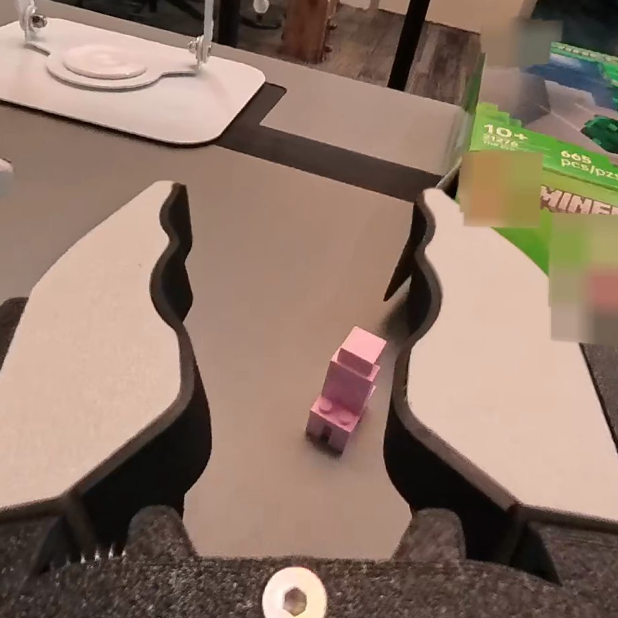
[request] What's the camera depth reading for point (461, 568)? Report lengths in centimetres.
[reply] Its depth is about 6 centimetres.
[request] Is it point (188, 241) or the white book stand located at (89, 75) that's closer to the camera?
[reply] Going with point (188, 241).
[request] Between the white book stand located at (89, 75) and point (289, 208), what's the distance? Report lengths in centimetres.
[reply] Estimated: 20 centimetres.
